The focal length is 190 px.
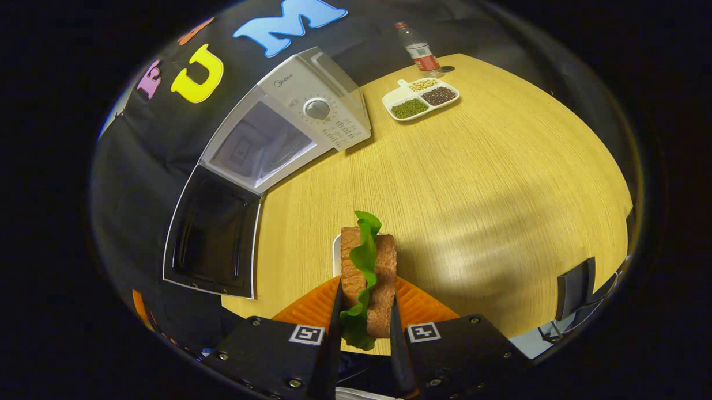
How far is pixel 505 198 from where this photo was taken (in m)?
0.172

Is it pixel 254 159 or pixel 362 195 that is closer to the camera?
pixel 362 195

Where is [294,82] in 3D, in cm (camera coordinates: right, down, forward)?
(-9.8, -20.9, 22.1)

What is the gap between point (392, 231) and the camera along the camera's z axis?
0.808 ft

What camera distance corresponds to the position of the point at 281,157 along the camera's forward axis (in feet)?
1.454

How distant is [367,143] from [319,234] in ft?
0.750

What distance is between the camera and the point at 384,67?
1.623 ft

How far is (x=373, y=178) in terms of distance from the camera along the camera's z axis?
312mm

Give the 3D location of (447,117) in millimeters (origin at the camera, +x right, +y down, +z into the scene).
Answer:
(166, -173, 279)

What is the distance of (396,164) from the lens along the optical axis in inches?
11.63

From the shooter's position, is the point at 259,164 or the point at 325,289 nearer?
the point at 325,289

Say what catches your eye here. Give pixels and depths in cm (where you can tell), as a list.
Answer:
- microwave [292,135]: 38.3 cm
- plastic bottle [418,46]
- small white plate [337,255]
- dark chair [577,289]

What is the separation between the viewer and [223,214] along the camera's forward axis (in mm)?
390

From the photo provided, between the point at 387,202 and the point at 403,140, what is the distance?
0.139m

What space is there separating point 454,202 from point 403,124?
0.219 meters

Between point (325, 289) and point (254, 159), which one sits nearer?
point (325, 289)

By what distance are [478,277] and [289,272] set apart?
32.5 centimetres

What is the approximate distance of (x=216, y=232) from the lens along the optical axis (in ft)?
1.163
